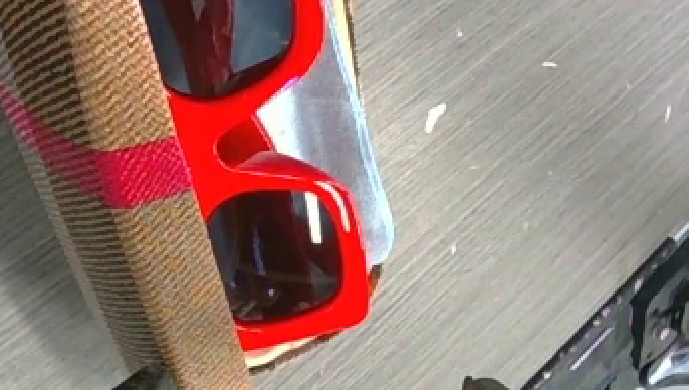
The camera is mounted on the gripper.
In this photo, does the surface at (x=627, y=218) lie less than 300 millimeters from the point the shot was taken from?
No
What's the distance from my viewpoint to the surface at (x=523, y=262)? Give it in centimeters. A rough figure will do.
Around 38 centimeters
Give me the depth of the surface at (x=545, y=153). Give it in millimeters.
Around 352 millimeters
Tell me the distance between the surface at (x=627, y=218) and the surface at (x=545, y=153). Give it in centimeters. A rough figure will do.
Around 11 centimeters
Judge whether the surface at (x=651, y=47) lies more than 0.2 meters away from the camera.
Yes
